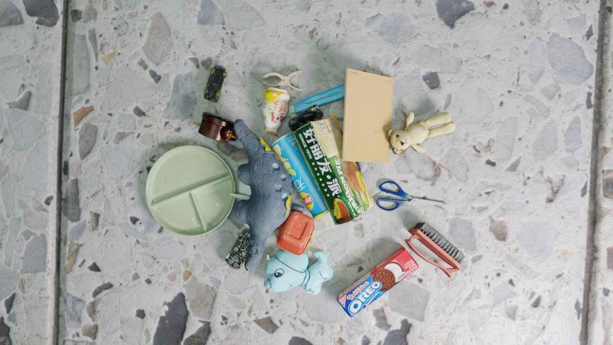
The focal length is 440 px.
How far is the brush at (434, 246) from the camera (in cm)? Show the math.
Edges: (410, 228), (459, 270)
Physical span across the view ≈ 15.3 cm
Span in the image = √((459 - 410)² + (270 - 228)²) = 65 px
Depth = focal length × physical span / span in the image = 440 × 15.3 / 65 = 103.6 cm
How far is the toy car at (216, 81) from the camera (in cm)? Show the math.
Edges: (220, 65), (210, 101)
Physical span across the view ≈ 9.1 cm
Span in the image = √((220 - 210)² + (101 - 65)²) = 37 px
Depth = focal length × physical span / span in the image = 440 × 9.1 / 37 = 108.2 cm
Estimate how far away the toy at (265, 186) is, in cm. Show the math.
Edges: (244, 121), (245, 269)
Physical span across the view ≈ 34.7 cm
Span in the image = √((245 - 244)² + (269 - 121)²) = 148 px
Depth = focal length × physical span / span in the image = 440 × 34.7 / 148 = 103.2 cm
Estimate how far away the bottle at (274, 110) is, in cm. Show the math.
Edges: (278, 88), (270, 133)
Physical span across the view ≈ 11.1 cm
Span in the image = √((278 - 270)² + (133 - 88)²) = 46 px
Depth = focal length × physical span / span in the image = 440 × 11.1 / 46 = 106.2 cm
